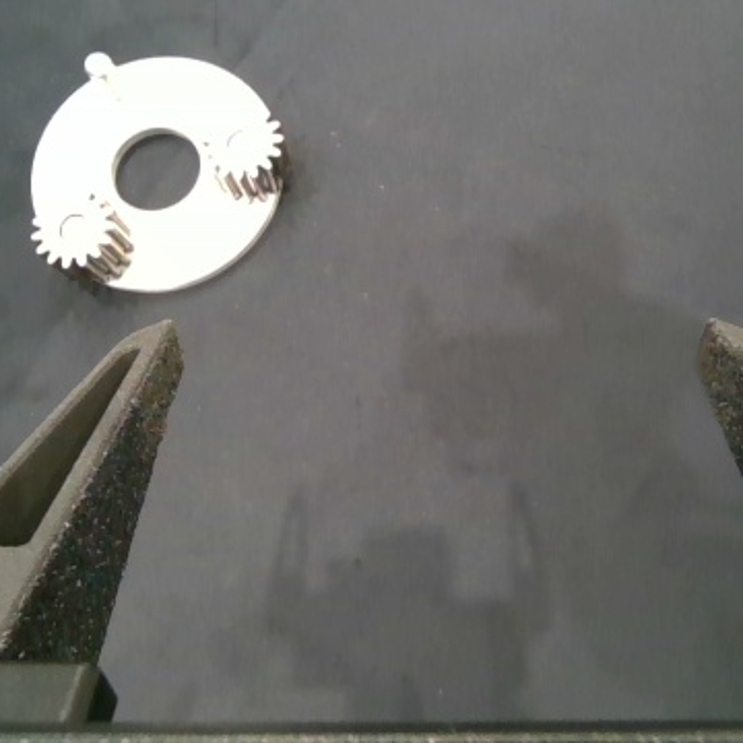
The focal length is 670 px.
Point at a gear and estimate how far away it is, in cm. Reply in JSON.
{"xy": [81, 238], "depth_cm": 32.8}
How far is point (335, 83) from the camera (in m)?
0.377
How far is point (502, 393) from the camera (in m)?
0.335
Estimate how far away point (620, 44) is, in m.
0.375
